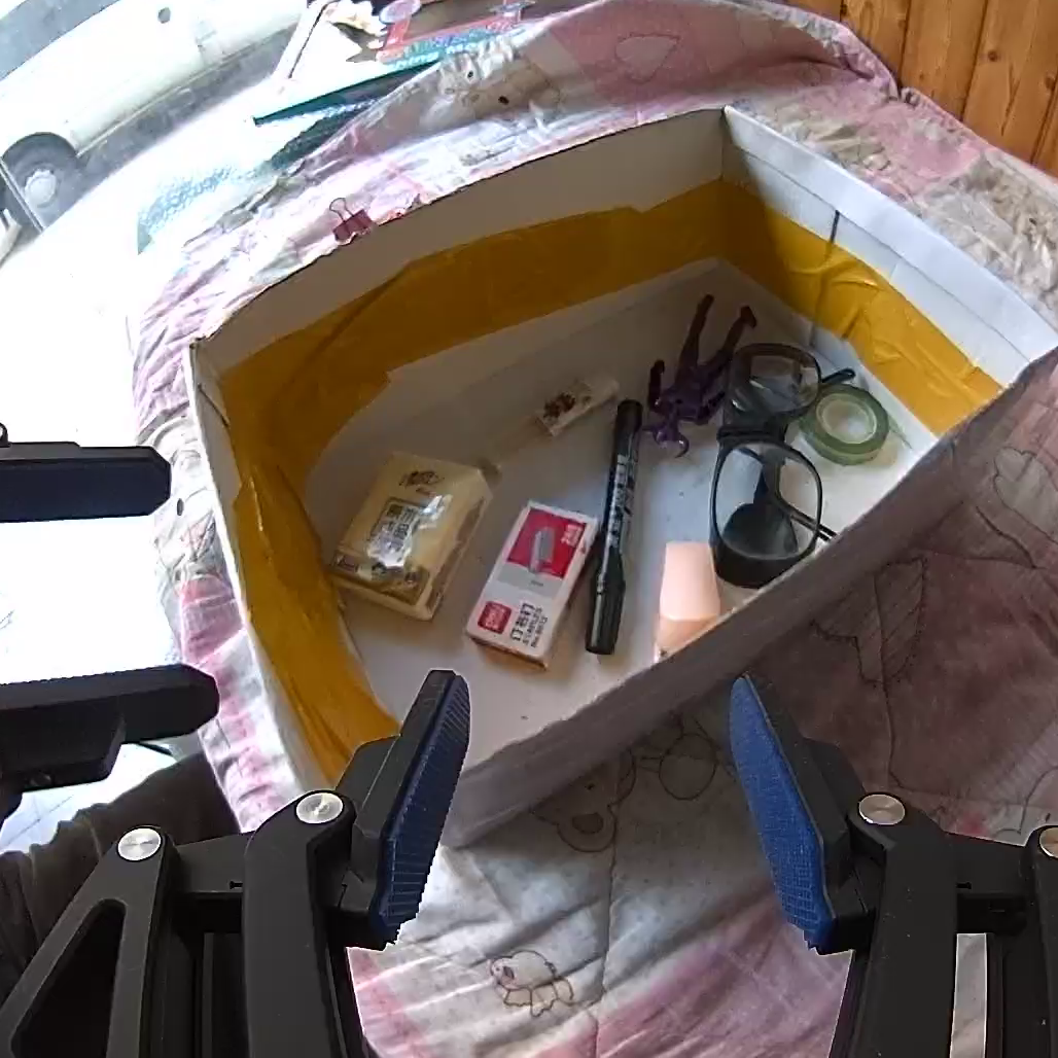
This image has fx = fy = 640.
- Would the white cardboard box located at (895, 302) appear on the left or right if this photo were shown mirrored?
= left
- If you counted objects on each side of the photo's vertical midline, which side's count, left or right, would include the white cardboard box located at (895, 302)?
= right
